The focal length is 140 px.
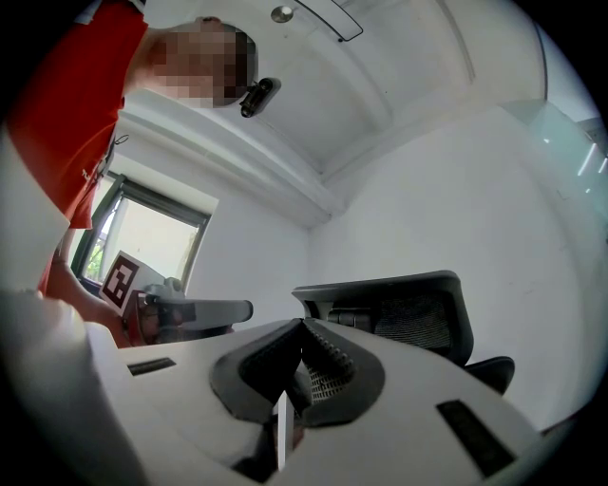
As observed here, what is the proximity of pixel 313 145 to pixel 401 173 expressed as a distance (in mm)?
1470

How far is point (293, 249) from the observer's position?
1.495 metres

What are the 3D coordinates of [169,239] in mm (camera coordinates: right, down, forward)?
(-1205, -36, 1012)

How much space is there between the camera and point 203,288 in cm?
80.8

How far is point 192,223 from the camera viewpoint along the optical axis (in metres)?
1.137

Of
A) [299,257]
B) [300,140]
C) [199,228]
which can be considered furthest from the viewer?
[300,140]

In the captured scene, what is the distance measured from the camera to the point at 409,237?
0.967m

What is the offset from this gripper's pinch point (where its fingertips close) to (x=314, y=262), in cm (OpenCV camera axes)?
(12.4, 14.8, 141.6)

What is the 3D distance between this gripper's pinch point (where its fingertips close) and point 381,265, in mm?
1139

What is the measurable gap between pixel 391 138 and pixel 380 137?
8.47 inches

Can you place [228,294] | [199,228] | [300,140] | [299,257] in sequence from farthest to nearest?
[300,140] > [299,257] > [199,228] > [228,294]

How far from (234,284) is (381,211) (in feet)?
4.542

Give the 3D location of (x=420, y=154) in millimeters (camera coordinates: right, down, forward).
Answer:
(1180, -909, 1079)

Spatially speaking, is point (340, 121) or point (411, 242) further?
point (340, 121)

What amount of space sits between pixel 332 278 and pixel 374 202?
852mm

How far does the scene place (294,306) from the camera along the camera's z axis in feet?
4.207

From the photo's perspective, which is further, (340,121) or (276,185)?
(340,121)

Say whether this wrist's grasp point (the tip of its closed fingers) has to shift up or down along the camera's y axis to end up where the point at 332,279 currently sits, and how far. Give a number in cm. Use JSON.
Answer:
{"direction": "down", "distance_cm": 28.2}

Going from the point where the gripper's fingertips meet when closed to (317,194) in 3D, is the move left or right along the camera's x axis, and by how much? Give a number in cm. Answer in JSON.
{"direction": "right", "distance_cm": 13.5}

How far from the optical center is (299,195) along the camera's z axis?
1.309 m

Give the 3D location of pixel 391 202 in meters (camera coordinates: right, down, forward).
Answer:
(0.806, -0.377, 1.172)

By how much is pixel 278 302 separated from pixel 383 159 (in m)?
1.896

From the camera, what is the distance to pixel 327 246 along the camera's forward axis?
1.497 m

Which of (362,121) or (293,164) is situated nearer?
(293,164)

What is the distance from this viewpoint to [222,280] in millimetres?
912

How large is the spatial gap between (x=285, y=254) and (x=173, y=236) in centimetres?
107.8

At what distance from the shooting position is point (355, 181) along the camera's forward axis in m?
1.585
